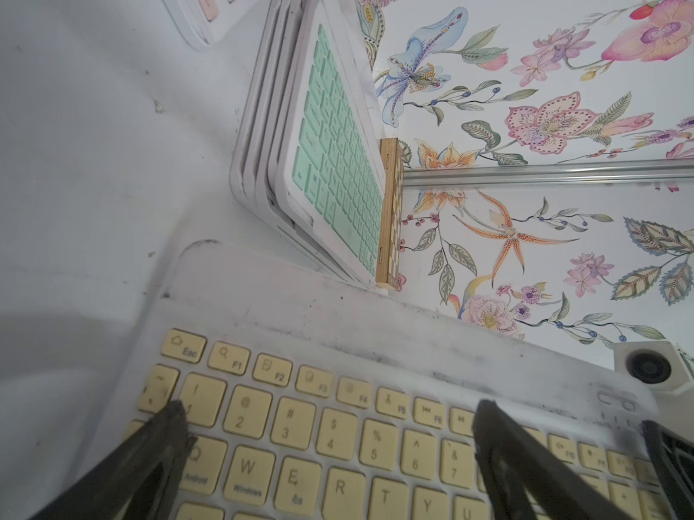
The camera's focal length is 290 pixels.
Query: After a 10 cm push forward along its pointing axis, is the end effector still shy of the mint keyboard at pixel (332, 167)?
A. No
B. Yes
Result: B
